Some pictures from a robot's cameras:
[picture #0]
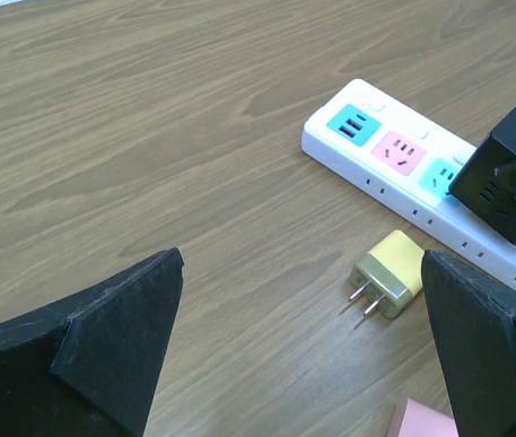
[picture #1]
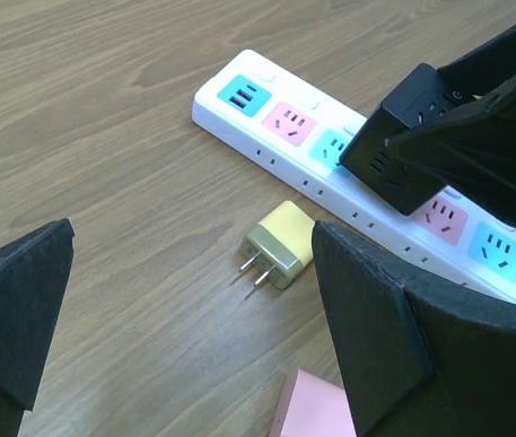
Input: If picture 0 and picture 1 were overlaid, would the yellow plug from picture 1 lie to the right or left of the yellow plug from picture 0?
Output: left
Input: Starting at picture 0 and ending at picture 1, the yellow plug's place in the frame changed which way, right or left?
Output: left
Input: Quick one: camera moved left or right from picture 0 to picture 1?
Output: right
